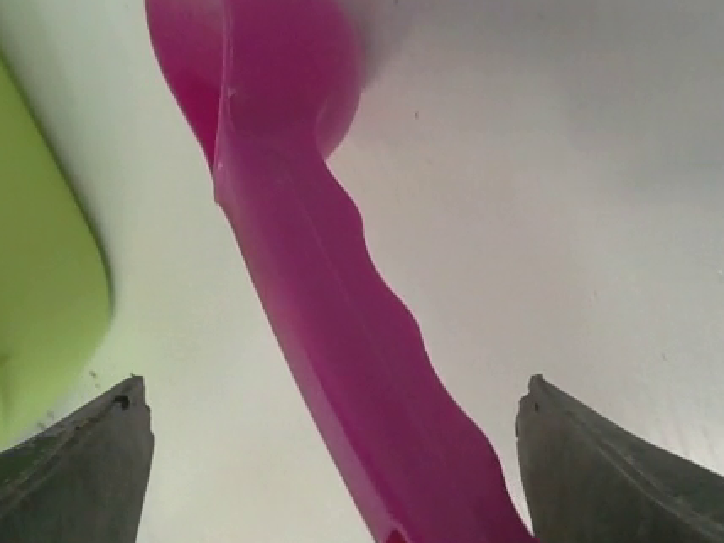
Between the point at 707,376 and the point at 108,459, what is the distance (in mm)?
136

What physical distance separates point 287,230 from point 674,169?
0.284 feet

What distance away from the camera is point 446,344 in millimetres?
220

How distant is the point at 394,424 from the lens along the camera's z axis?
4.97 inches

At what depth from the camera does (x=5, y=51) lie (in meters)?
0.321

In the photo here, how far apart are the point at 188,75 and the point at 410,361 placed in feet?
0.369

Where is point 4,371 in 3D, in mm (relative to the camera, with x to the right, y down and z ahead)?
(-138, 39, 274)

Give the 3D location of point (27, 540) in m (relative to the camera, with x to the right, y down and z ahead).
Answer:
(-0.041, 0.033, 0.085)

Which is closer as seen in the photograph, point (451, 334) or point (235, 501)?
point (451, 334)

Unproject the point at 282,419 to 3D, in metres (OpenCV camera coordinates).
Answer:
(-0.032, 0.059, 0.286)

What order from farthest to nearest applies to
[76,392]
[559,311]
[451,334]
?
[76,392], [451,334], [559,311]

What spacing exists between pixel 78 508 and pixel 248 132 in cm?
8.8

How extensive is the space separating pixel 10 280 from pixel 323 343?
19.4cm

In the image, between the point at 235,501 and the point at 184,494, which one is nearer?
the point at 235,501

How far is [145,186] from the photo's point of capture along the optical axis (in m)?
0.290

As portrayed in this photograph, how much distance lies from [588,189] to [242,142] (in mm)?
83

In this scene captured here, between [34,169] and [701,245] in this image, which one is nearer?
[701,245]

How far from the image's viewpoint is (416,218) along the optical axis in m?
0.212

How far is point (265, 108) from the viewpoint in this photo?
165 mm

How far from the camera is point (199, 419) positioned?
0.326 meters

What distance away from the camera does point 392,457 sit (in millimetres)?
123

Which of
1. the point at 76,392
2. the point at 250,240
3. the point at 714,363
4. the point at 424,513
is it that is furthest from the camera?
the point at 76,392

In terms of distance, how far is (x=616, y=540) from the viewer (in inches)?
3.76
